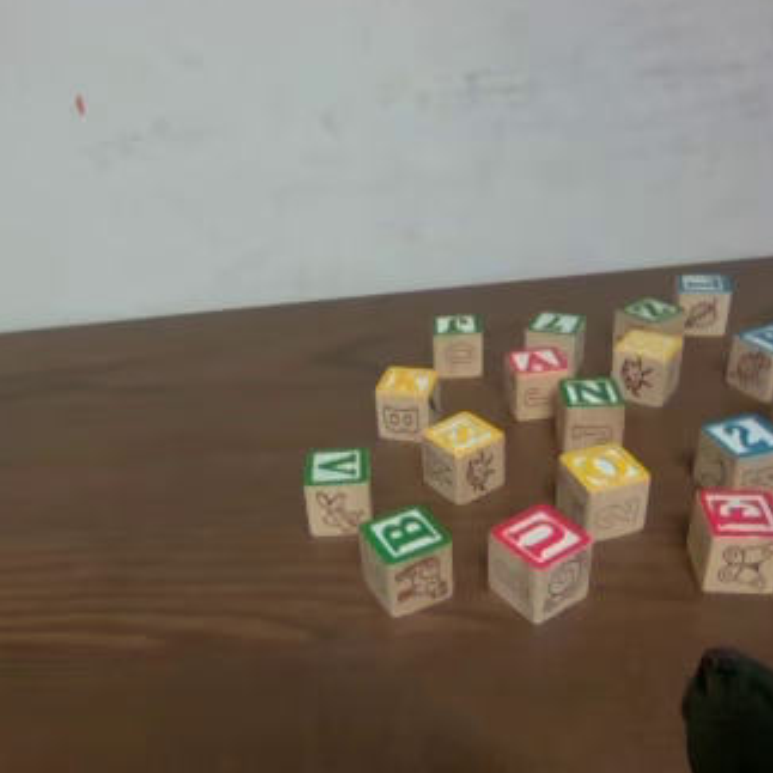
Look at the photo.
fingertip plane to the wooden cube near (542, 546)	0.183 m.
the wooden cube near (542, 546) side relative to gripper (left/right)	Right.
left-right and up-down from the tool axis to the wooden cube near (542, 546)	Right: 0.094 m, down: 0.108 m.
